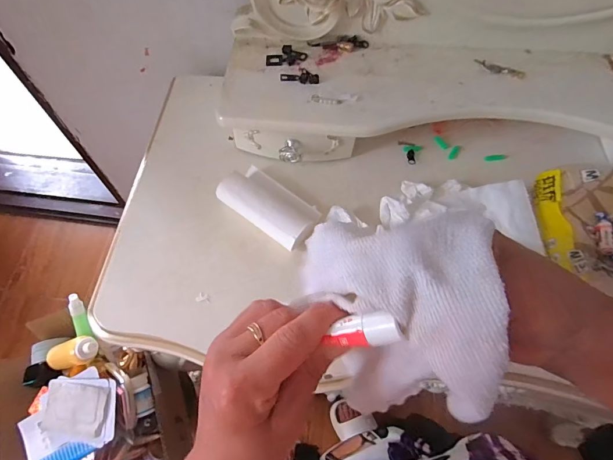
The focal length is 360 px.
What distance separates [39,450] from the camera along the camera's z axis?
0.580 m

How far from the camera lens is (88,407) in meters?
0.566

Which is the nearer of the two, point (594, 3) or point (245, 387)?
point (245, 387)

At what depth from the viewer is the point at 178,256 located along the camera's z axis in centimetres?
46.9

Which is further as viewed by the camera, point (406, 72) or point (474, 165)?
point (474, 165)

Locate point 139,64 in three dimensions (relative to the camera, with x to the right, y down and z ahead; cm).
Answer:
(-32.2, -31.6, 65.5)

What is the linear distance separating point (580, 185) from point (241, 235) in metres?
0.418

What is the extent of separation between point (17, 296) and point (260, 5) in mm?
1391

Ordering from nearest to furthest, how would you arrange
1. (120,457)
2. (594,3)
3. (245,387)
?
(245,387) < (594,3) < (120,457)

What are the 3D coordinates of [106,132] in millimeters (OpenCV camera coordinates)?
(-493, -239, 837)

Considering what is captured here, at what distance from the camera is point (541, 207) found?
18.74 inches

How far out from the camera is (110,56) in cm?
65.3

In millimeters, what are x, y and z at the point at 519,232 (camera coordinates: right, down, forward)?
(258, 2, 469)

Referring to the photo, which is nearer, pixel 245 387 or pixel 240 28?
pixel 245 387

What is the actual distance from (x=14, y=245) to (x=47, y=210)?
0.603ft

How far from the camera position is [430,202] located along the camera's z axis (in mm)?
466

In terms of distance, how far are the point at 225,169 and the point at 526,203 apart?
39.6 cm

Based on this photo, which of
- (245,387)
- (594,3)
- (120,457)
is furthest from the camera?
(120,457)

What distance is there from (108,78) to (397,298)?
2.514 ft

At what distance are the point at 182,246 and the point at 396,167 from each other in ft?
1.056

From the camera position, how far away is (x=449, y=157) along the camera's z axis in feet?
1.800

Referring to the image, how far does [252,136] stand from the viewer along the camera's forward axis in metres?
0.498

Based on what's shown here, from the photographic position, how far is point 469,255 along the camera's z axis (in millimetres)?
175
